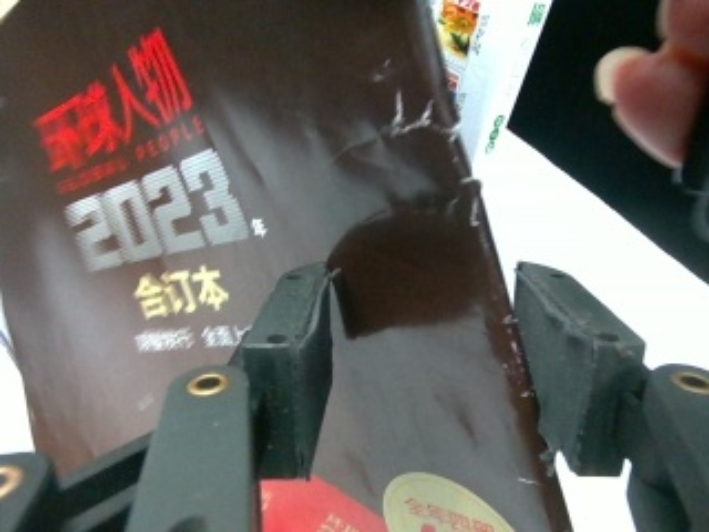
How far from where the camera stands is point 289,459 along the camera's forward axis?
7.4 centimetres

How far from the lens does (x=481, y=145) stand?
0.771ft

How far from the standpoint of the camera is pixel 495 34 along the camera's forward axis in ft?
0.683

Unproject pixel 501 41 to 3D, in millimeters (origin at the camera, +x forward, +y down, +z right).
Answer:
(206, -99, 65)

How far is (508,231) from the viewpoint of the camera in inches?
17.12

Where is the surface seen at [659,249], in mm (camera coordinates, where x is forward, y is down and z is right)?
(436, -16, 289)

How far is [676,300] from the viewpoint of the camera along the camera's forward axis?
0.387 m

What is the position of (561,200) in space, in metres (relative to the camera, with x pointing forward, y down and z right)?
(0.482, -0.067, 0.214)

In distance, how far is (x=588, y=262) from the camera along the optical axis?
0.413 meters

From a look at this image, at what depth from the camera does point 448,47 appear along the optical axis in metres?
0.231

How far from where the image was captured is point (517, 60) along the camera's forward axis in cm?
20.8

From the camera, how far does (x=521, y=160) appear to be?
1.749 ft
